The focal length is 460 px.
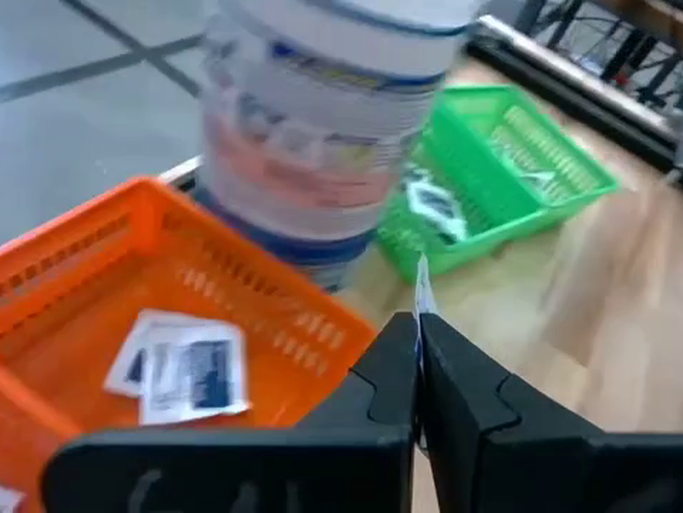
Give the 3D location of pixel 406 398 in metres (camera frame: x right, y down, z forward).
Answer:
(0.009, 0.020, 0.066)

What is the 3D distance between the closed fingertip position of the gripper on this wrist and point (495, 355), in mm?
218

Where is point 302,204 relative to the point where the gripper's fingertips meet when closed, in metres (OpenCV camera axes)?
(-0.037, -0.044, 0.105)

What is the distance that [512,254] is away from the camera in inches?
14.74

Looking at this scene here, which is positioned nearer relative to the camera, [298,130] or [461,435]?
[461,435]

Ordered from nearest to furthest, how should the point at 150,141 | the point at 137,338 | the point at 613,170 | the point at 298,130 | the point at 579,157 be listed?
1. the point at 298,130
2. the point at 137,338
3. the point at 579,157
4. the point at 613,170
5. the point at 150,141

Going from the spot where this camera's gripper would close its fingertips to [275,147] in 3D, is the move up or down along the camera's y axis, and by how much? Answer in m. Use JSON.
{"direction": "up", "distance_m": 0.065}

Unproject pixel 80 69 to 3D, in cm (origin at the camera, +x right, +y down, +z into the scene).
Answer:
(-92.6, -66.7, 172.3)

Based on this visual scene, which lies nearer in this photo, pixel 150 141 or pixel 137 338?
pixel 137 338

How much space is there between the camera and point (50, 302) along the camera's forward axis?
22.7 cm

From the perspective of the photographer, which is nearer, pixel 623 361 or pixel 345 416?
pixel 345 416

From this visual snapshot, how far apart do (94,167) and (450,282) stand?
1.40 metres

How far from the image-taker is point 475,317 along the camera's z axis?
0.32m

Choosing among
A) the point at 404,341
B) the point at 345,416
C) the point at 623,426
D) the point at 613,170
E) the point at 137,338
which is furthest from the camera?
the point at 613,170

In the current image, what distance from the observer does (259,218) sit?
0.738 feet

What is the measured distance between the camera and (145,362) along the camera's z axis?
0.778 ft

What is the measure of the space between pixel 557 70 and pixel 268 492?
2.406 ft

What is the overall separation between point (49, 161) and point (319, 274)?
145.2cm

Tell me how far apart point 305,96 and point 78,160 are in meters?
1.50

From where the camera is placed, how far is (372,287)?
1.030 ft

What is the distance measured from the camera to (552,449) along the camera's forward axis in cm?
4.3

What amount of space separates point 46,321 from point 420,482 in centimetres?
20.1

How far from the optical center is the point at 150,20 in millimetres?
2059

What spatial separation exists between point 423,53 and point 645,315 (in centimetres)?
32.9

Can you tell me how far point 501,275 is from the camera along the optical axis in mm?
354

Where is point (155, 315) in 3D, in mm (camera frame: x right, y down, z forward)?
(-99, 32, 256)

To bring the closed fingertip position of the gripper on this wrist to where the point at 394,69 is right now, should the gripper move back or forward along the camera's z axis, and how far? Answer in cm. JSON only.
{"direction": "forward", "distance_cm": 5.7}
